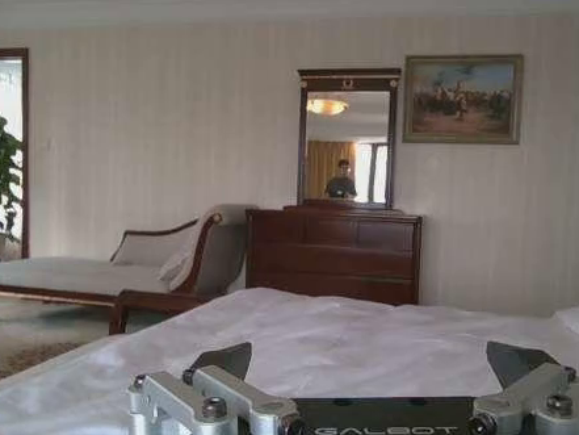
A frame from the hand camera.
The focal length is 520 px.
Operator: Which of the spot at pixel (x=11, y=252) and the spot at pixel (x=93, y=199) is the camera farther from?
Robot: The spot at pixel (x=11, y=252).
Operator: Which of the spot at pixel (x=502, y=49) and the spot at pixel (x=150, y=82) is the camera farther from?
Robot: The spot at pixel (x=150, y=82).
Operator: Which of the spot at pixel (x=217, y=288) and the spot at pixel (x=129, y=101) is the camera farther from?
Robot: The spot at pixel (x=129, y=101).
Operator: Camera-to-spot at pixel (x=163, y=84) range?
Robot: Approximately 4.11 m.
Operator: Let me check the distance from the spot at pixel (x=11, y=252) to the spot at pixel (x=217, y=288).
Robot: Approximately 3.09 m.
